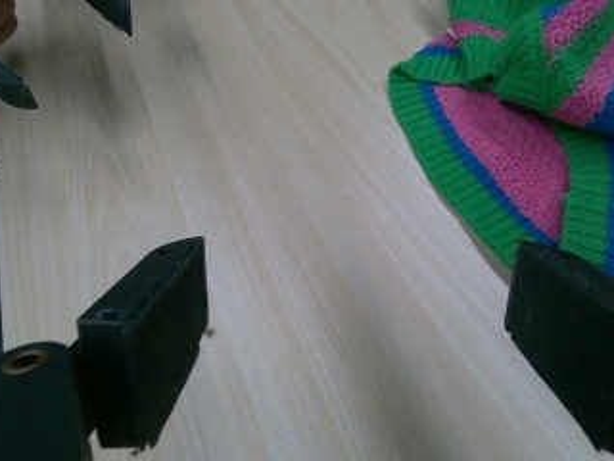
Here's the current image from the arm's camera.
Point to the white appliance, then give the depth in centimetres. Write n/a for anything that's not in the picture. n/a
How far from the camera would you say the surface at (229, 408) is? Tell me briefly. Close to 17.1cm.
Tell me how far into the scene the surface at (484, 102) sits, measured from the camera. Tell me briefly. It's roughly 21.1cm from the lens.
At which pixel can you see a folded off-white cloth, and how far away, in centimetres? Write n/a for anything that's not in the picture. n/a
